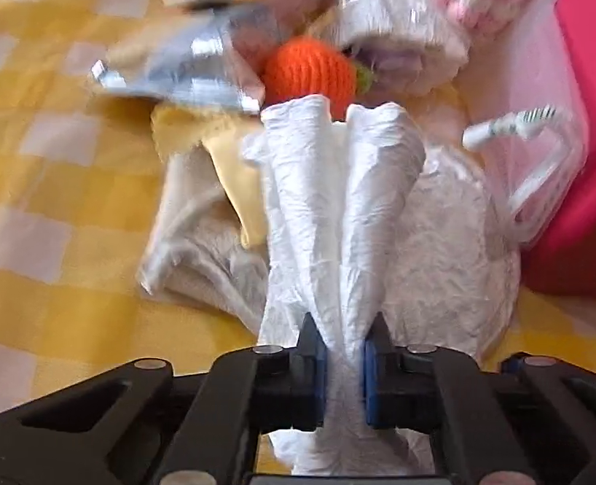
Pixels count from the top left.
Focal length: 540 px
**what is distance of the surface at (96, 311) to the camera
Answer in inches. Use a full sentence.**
From the lens, the surface at (96, 311) is about 7.2 inches away.

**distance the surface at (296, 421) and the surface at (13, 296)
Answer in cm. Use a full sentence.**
A straight line from the surface at (296, 421) to the surface at (13, 296) would be 12.8 centimetres long.

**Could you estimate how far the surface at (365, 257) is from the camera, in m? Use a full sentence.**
The z-distance from the camera to the surface at (365, 257) is 0.131 metres.

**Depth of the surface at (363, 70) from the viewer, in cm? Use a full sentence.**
Relative to the camera, the surface at (363, 70) sits at a depth of 25.5 centimetres.

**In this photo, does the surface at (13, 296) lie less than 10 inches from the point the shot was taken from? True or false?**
true

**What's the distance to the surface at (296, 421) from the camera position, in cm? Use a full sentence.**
Along the camera's viewing axis, the surface at (296, 421) is 10.0 centimetres out.

